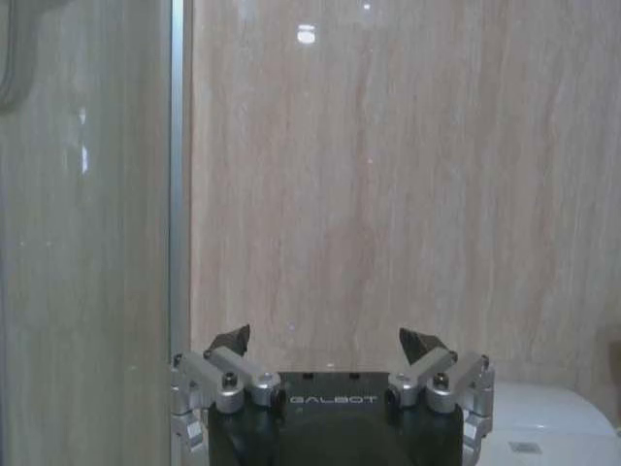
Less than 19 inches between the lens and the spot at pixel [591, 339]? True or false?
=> false
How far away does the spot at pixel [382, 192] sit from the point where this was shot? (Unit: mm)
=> Somewhere near 714 millimetres.
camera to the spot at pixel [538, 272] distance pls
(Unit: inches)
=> That's 28.6 inches.
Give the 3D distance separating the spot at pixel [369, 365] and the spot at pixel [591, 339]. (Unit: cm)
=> It's about 53.1 centimetres.
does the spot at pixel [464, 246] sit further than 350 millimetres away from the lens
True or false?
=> true
